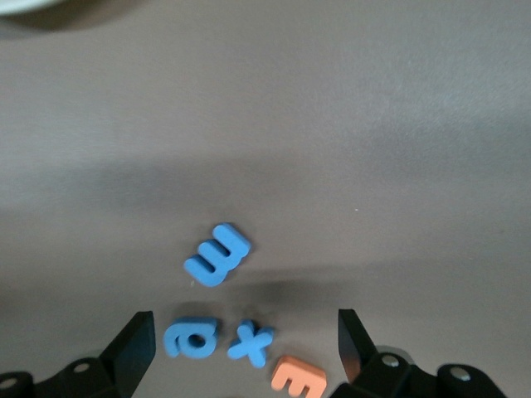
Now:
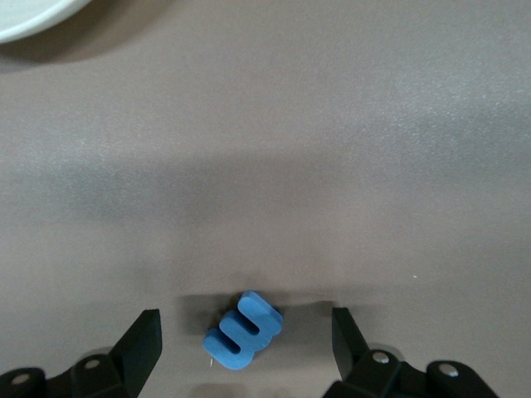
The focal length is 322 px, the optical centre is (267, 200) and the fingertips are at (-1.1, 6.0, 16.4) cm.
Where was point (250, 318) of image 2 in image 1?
[223, 243]
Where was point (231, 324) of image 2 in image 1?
[208, 248]
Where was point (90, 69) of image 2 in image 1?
[94, 36]
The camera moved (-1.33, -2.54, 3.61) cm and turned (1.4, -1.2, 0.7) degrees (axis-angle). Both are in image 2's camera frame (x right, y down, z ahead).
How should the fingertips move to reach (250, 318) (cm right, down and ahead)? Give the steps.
In image 1: (223, 243)
Lens distortion: small
Corrected for the turn = (223, 243) rotated by (-1.4, 1.2, -0.7) degrees = (230, 251)
Parallax in y = 251 - 318 = -67 px
Pixels from centre = 251 - 200 = 51 px
Depth = (focal length * move down - pixels from centre * move ahead) / parallax = (322 * (-2.54) - 51 * 3.61) / (-67) = (-817.88 - 184.11) / (-67) = -1001.99 / (-67) = 15.0 cm
Right of the camera = (x - centre x) * depth / focal length = (250 - 267) * 15.0 / 322 = -0.8 cm
Down from the camera = (y - centre y) * depth / focal length = (318 - 200) * 15.0 / 322 = 5.5 cm
From the fingertips = (right, down, depth) - fingertips = (-0.8, 5.5, 15.0) - (-1.1, 6.0, 16.4) = (0.3, -0.5, -1.4) cm
Between the fingers? yes
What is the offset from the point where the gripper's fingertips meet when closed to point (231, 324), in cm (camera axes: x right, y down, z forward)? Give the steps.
In image 1: (208, 248)
Lens distortion: small
Corrected for the turn = (208, 248) rotated by (-1.4, 1.2, -0.7) degrees = (215, 257)
Parallax in y = 257 - 324 = -67 px
Pixels from centre = 257 - 200 = 57 px
Depth = (focal length * move down - pixels from centre * move ahead) / parallax = (322 * (-2.54) - 57 * 3.61) / (-67) = (-817.88 - 205.77) / (-67) = -1023.65 / (-67) = 15.3 cm
Right of the camera = (x - centre x) * depth / focal length = (231 - 267) * 15.3 / 322 = -1.7 cm
Down from the camera = (y - centre y) * depth / focal length = (324 - 200) * 15.3 / 322 = 5.9 cm
From the fingertips = (right, down, depth) - fingertips = (-1.7, 5.9, 15.3) - (-1.1, 6.0, 16.4) = (-0.6, -0.1, -1.1) cm
Between the fingers? yes
